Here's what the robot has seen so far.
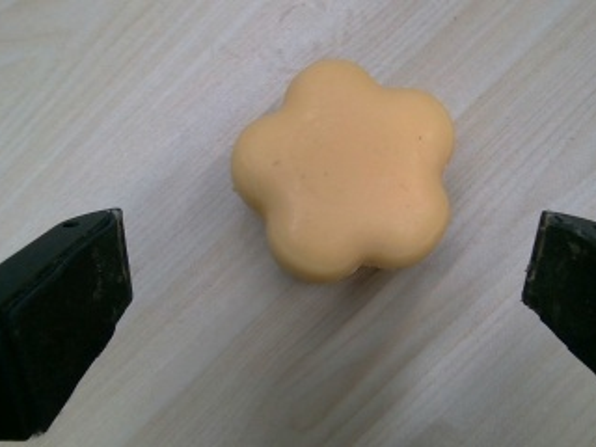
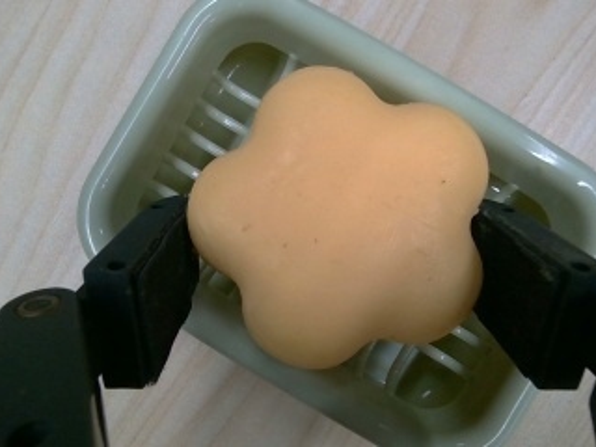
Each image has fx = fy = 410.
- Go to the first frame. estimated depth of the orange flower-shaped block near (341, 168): 4.2 inches
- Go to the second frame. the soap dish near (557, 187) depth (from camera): 3.9 inches
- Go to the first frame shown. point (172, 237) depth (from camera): 5.6 inches
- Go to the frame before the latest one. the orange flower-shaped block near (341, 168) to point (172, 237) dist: 2.7 inches
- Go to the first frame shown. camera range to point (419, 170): 4.2 inches
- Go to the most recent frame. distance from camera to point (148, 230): 3.2 inches
